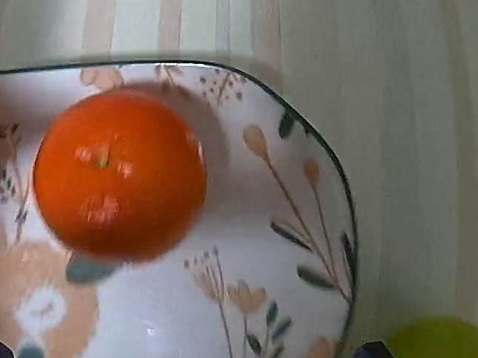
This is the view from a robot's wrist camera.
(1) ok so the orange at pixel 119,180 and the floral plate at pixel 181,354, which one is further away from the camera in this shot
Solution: I'd go with the floral plate.
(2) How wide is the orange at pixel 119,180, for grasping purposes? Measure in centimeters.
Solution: Maybe 6.1 centimeters.
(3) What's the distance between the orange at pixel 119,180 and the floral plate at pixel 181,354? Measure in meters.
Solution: It's about 0.082 meters.
